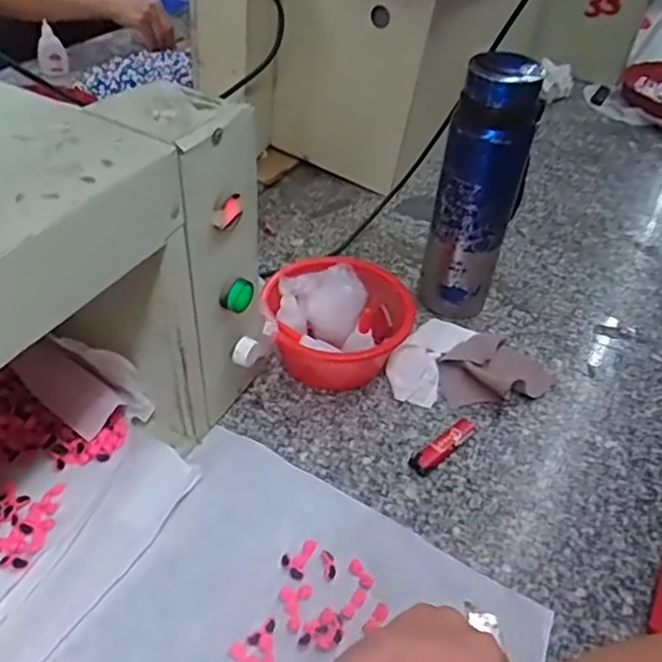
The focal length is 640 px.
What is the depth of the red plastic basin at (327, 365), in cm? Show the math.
Endpoints: (262, 301), (415, 302)
Actual size ~ 15.3 cm
Apparent size = sqrt((415 - 262)**2 + (302 - 301)**2) = 153 px
Distance from the camera = focal length * actual size / apparent size = 640 * 15.3 / 153 = 64.0 cm
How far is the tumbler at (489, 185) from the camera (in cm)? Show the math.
Endpoints: (511, 52), (449, 319)
Actual size ~ 28.3 cm
Apparent size = sqrt((511 - 449)**2 + (319 - 52)**2) = 274 px
Distance from the camera = focal length * actual size / apparent size = 640 * 28.3 / 274 = 66.1 cm
